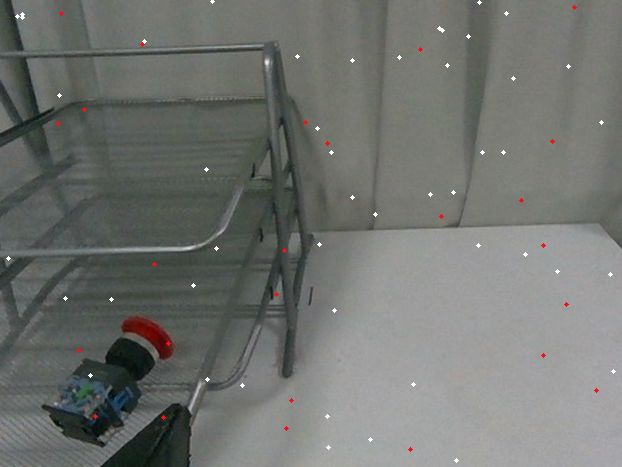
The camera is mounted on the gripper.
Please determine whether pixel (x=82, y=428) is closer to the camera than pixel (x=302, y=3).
Yes
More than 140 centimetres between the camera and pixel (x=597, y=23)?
No
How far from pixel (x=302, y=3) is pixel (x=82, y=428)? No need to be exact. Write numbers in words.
Forty-eight centimetres
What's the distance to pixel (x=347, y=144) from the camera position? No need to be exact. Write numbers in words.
Sixty-nine centimetres
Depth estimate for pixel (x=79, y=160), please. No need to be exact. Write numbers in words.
Sixty-seven centimetres
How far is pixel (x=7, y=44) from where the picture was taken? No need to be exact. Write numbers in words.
Sixty-six centimetres
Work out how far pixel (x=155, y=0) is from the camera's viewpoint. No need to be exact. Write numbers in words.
Sixty-two centimetres
